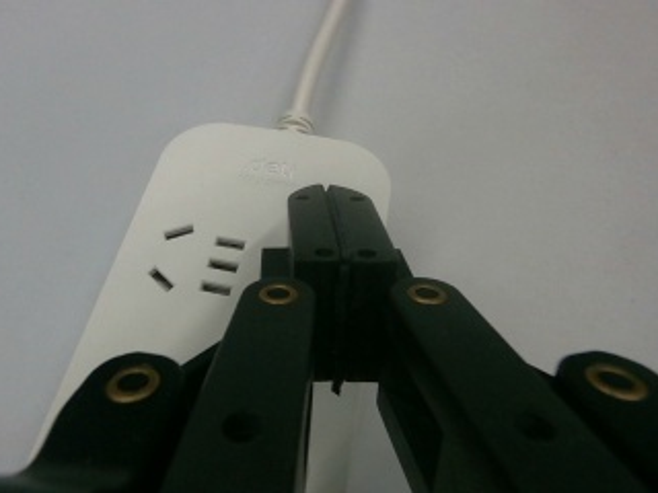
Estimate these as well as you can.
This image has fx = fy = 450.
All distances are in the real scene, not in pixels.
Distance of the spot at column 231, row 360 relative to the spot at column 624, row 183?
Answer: roughly 16.4 centimetres
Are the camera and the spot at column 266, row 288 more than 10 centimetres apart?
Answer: No.
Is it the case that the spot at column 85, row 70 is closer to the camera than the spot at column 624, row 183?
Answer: No.
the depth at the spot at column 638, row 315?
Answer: 14.4 centimetres from the camera.
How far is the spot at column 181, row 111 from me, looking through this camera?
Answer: It's roughly 18.1 centimetres from the lens.
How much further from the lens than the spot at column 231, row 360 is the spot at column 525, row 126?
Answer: Roughly 11.8 centimetres.
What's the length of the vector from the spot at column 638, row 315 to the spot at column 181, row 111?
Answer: Roughly 17.8 centimetres.
